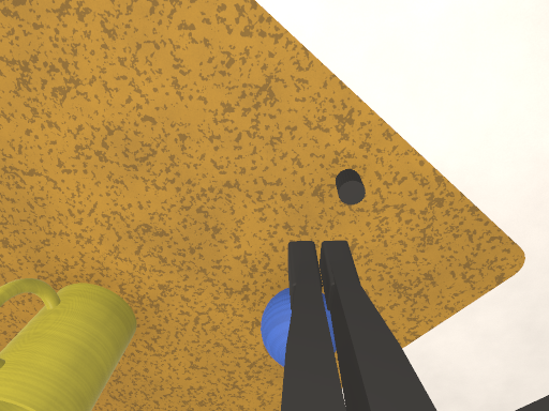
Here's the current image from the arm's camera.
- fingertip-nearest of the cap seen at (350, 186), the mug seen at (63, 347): cap
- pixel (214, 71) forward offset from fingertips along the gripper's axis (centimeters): 10.6
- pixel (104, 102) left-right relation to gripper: left
